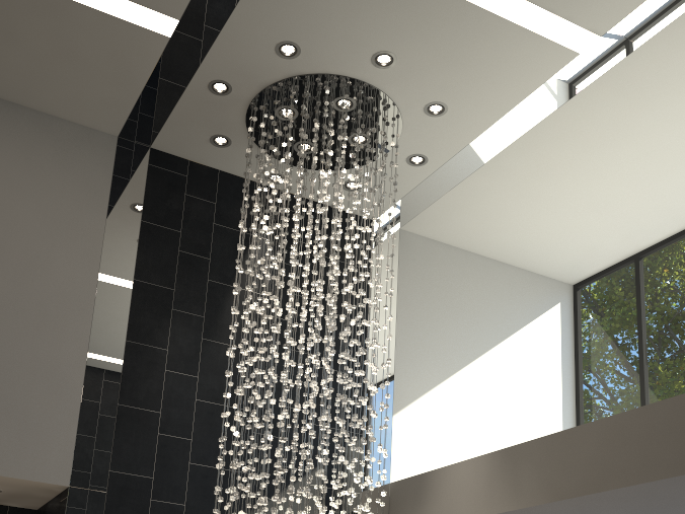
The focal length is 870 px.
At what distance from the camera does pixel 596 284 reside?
32.2ft

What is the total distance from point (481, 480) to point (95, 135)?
14.4 ft

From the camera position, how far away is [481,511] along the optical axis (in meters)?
6.66

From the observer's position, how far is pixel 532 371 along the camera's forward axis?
9319 millimetres

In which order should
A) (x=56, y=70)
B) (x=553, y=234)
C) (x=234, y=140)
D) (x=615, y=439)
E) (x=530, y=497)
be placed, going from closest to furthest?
(x=615, y=439)
(x=530, y=497)
(x=56, y=70)
(x=234, y=140)
(x=553, y=234)

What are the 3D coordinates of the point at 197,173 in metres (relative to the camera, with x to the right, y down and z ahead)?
(-1.32, -0.74, 8.17)

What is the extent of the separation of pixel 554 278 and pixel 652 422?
14.9 ft

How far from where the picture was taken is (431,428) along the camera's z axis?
330 inches

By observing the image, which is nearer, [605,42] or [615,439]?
[615,439]

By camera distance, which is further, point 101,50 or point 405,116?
point 405,116

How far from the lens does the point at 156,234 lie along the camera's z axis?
7.71m

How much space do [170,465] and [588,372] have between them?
15.7ft

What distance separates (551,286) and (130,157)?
479 centimetres

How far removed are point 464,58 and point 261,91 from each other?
158 centimetres

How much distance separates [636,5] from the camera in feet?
21.0

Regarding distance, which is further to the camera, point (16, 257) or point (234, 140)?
point (234, 140)

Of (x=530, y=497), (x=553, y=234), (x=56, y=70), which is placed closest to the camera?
(x=530, y=497)

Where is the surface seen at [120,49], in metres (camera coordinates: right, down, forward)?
(-1.68, -1.53, 6.92)

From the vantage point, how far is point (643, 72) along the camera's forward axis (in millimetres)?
6982

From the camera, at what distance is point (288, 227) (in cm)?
845

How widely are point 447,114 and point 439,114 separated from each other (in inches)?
2.5

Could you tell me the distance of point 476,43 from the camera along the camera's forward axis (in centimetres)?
676

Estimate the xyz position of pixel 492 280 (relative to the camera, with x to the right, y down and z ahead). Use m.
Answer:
(1.59, 0.27, 9.51)
